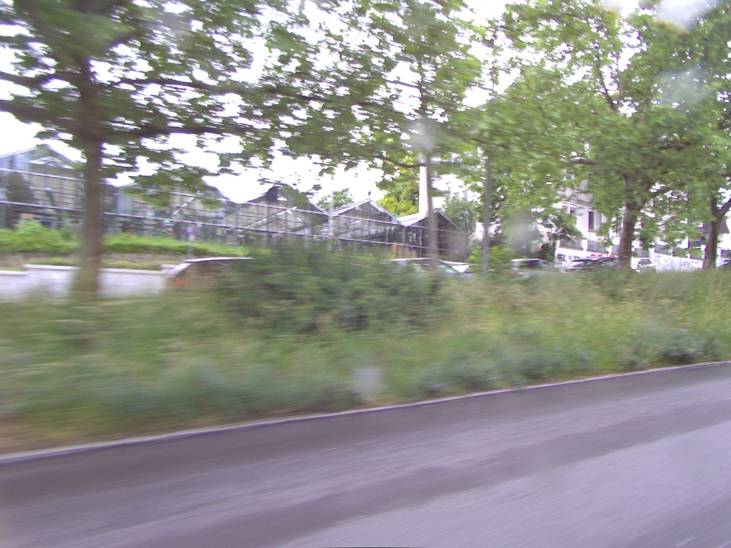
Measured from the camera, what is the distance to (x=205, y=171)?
37.2 feet

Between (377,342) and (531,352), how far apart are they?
2.41 m

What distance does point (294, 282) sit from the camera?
690cm

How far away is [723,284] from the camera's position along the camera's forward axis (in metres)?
16.7

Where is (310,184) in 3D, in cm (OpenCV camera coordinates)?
(-148, -232, 1221)

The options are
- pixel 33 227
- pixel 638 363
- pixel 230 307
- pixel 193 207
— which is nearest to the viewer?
pixel 230 307

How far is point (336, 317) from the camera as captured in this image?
6930 mm

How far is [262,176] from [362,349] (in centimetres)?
646

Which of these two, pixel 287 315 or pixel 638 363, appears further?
pixel 638 363

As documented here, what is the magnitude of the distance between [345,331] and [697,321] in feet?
29.3

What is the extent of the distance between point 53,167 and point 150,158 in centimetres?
1698

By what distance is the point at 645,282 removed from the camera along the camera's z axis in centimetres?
1415

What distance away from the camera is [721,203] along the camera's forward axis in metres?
21.3

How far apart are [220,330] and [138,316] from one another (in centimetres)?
113

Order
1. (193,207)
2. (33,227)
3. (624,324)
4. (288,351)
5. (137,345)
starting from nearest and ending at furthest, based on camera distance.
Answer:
(137,345)
(288,351)
(624,324)
(33,227)
(193,207)

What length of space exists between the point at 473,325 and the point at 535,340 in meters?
1.23

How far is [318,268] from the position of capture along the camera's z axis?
7.66 meters

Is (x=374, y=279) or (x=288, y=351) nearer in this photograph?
(x=288, y=351)

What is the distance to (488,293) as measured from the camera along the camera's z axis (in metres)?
10.6

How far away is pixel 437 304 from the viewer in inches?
340

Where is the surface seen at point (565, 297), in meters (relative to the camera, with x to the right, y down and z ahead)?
(4.68, 0.53, 10.42)

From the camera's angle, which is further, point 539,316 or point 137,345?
point 539,316

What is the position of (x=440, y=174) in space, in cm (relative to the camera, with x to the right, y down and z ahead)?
(135, -171, 802)
